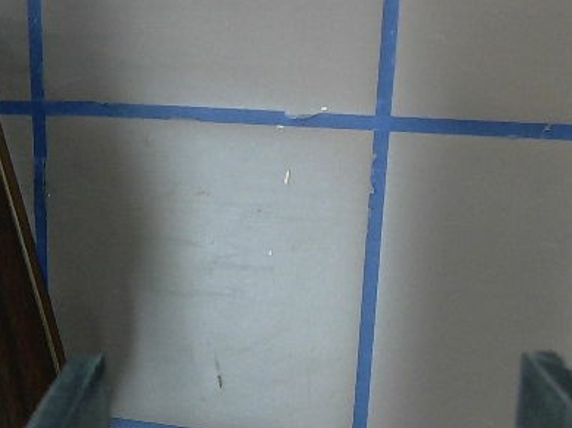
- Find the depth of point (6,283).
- About 0.448 m.
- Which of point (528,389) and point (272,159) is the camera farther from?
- Point (272,159) is the farther one.
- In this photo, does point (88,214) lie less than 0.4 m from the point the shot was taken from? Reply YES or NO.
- NO.
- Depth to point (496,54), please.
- Point (496,54) sits about 0.418 m away.
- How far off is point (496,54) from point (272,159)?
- I'd say 0.152 m.
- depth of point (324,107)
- Roughly 0.439 m from the viewpoint.
